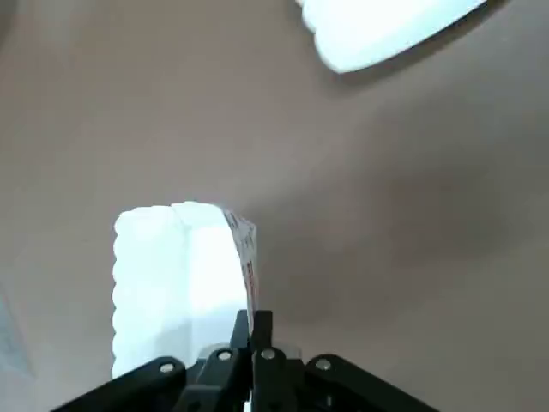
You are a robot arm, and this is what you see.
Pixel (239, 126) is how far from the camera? Relative to the camera, pixel (239, 126) sits at a depth of 0.322 metres.
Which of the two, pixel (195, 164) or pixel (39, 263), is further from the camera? Of the pair pixel (195, 164) and pixel (39, 263), the one farther out is pixel (39, 263).
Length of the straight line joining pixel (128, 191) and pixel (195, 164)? distance from pixel (128, 191) to pixel (195, 164) is roughly 0.111 metres
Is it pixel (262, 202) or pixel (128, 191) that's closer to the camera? Between pixel (262, 202) and pixel (128, 191), the one that comes first in depth is pixel (262, 202).
